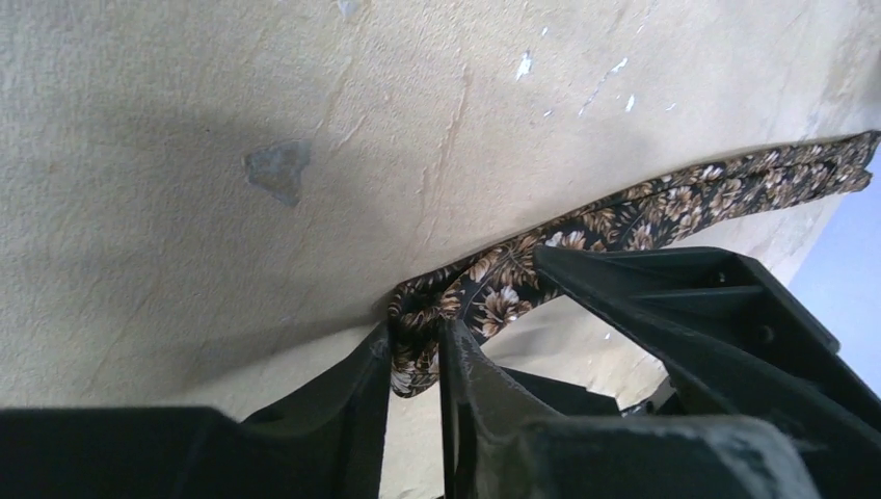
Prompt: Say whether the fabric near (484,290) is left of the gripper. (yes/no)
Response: No.

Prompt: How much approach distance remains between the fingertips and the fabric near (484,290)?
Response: The fabric near (484,290) is 0.9in ahead.

